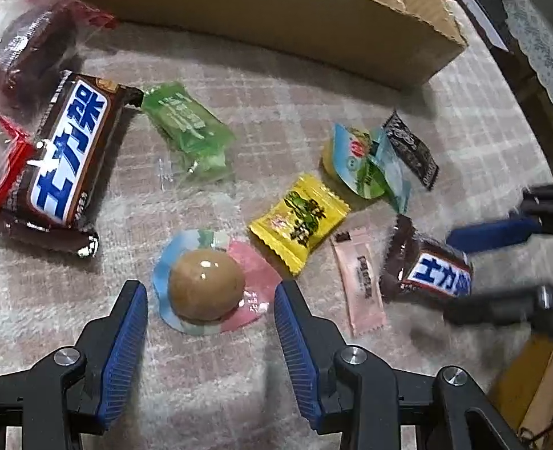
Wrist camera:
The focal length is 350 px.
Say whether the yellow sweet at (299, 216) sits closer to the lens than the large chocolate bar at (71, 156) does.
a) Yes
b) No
b
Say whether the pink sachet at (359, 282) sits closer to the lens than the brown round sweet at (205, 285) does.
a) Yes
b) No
b
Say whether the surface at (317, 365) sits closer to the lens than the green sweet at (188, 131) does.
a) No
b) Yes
b
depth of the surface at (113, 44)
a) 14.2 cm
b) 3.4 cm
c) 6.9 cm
a
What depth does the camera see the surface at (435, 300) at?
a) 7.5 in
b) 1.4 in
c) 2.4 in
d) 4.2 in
a
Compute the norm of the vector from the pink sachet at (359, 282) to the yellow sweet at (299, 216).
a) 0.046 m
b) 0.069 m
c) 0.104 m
a
